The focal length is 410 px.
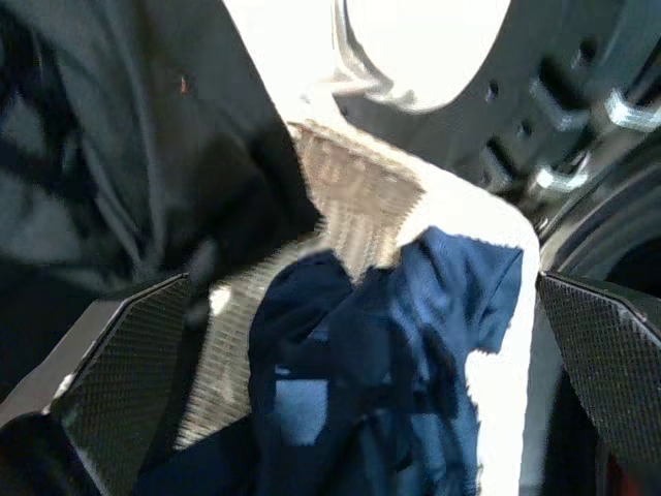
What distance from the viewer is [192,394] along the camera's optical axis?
25.3 centimetres

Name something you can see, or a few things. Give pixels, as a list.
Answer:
- cream wicker basket [350,196]
- crumpled navy blue garment [382,382]

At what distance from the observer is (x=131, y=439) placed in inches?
3.03

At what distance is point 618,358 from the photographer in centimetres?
7.6

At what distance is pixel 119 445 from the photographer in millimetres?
73

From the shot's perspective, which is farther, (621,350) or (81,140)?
(81,140)

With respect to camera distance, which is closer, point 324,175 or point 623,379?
point 623,379

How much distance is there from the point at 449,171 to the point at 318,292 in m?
0.118

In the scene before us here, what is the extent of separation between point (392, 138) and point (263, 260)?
0.421 ft

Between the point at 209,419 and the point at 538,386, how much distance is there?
194mm

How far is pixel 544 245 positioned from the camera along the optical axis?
9.56 inches

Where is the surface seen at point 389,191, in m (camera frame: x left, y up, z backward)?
(-0.039, 0.036, -0.261)

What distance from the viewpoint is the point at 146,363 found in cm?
8.2

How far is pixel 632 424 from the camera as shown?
0.241 feet

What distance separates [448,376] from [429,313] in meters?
0.038

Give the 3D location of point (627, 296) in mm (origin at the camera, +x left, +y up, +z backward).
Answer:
(-57, -9, -77)

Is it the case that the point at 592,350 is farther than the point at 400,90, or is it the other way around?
the point at 400,90

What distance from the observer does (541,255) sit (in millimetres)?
245
